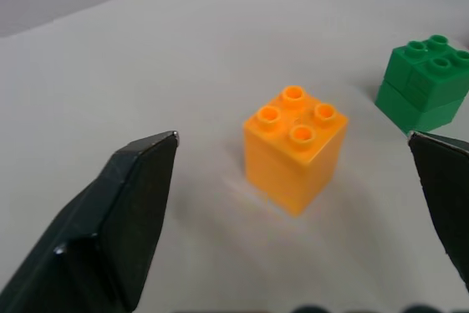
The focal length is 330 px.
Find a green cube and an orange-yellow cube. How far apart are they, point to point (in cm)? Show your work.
Green cube: at (400, 110), depth ≈ 17.2 cm
Orange-yellow cube: at (294, 135), depth ≈ 12.0 cm
Difference in the image plane ≈ 6.1 cm
Depth difference = 17.2 - 12.0 = 5.2 cm
Total distance = √(difference in the image plane² + depth difference²) = √(6.1² + 5.2²) = 8.0 cm
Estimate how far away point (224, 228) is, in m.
0.135
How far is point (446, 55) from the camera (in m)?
0.163
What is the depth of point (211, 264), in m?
0.123
